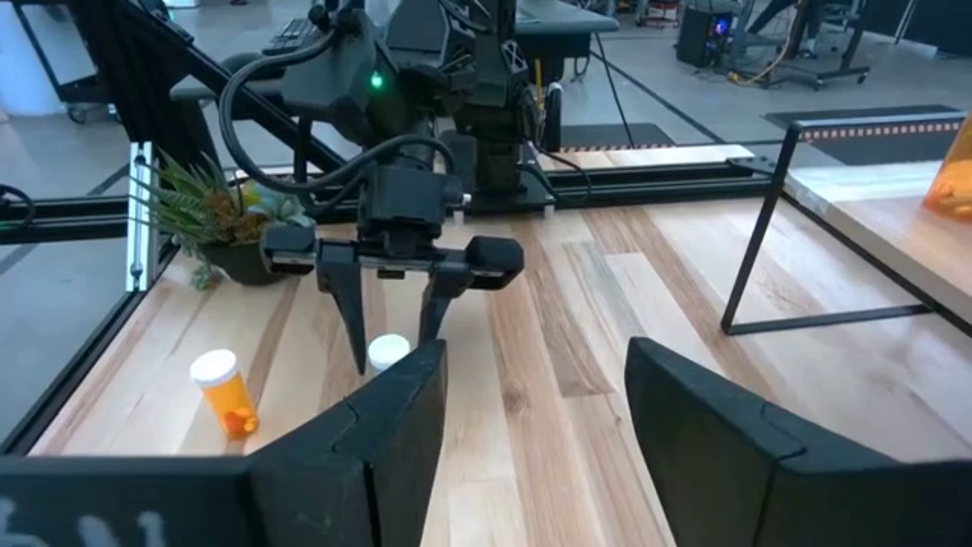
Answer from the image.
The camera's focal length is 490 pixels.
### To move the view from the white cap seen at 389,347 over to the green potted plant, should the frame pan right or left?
left

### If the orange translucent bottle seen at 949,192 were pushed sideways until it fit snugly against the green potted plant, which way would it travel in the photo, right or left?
left

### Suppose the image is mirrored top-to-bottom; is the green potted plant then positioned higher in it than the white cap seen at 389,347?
no

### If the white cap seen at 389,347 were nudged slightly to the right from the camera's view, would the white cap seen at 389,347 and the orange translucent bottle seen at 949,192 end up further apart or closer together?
closer together

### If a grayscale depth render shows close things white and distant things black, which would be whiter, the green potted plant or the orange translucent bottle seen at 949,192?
the orange translucent bottle

